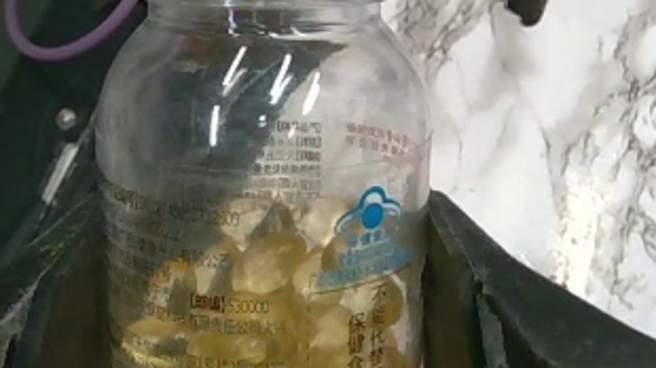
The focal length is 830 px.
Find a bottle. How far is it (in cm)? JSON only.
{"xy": [263, 138], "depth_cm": 10.4}
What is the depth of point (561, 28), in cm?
47.4
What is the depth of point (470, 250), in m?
0.11
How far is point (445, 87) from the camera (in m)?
0.46
